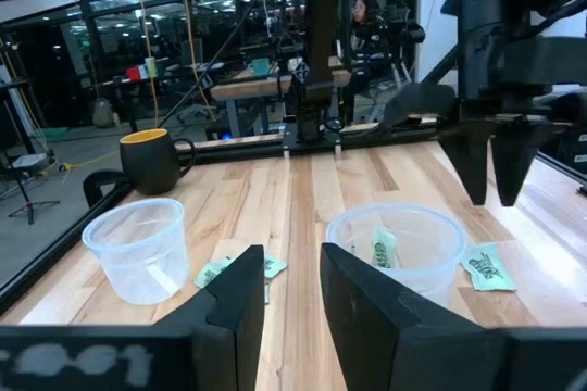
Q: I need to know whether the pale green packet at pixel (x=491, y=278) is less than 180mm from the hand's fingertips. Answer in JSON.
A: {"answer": false}
